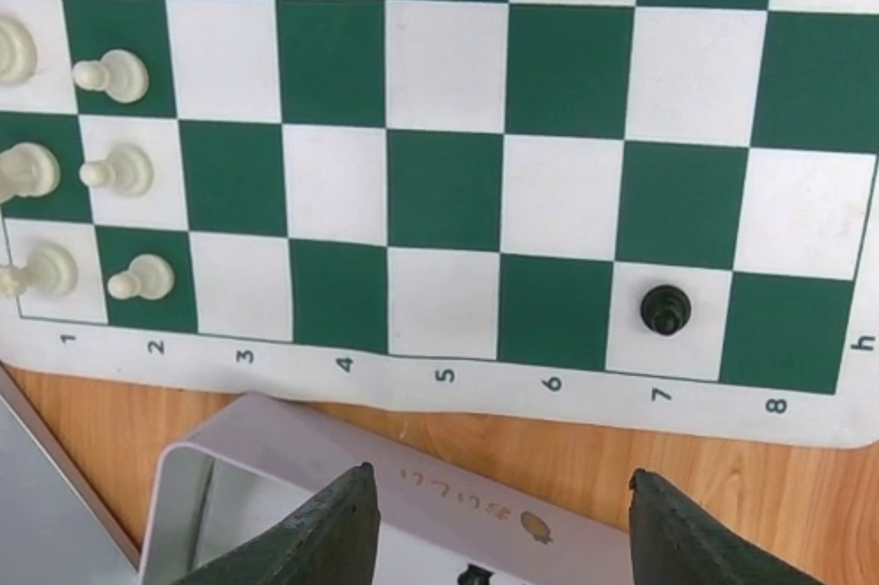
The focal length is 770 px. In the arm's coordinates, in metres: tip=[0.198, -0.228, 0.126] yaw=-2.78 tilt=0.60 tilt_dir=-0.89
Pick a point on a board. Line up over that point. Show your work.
Board: pixel (472, 146)
Where the gripper would land: (575, 339)
Gap right in the picture ≈ -0.035 m
Gap up in the picture ≈ 0.060 m
Picture right, in the arm's axes = (cos(yaw), sin(yaw)) = (cos(-2.78), sin(-2.78)) = (-0.935, -0.354)
Picture up, in the arm's axes = (-sin(yaw), cos(yaw)) = (0.354, -0.935)
Move = gap right * picture right + gap up * picture up = -0.035 * (-0.935, -0.354) + 0.060 * (0.354, -0.935) = (0.054, -0.044) m
New position = tip + move = (0.198, -0.228) + (0.054, -0.044) = (0.252, -0.272) m
Length of the move = sqrt(0.054^2 + (-0.044)^2) = 0.070 m
Lined up to begin with (within 0.02 m)? 0.070 >= 0.02, so no
